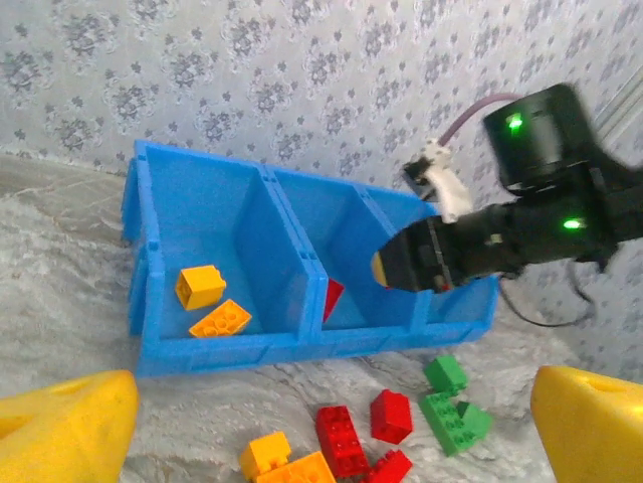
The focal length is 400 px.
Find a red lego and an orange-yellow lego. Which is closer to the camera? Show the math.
Red lego: pixel (340, 445), depth ≈ 35.6 cm
Orange-yellow lego: pixel (199, 287), depth ≈ 41.0 cm
Comparison: 35.6 < 41.0
Closer: red lego
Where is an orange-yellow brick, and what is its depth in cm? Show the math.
Position in the image: (266, 453)
Edge pixels: (241, 466), (287, 442)
Size in pixels = √((287 - 241)² + (466 - 442)²) = 52 px
Actual size ≈ 4.2 cm
Distance = focal length · actual size / size in pixels = 400 · 4.2 / 52 = 32.3 cm
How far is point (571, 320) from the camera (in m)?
0.80
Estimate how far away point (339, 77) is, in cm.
58.0
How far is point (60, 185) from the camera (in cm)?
48.5
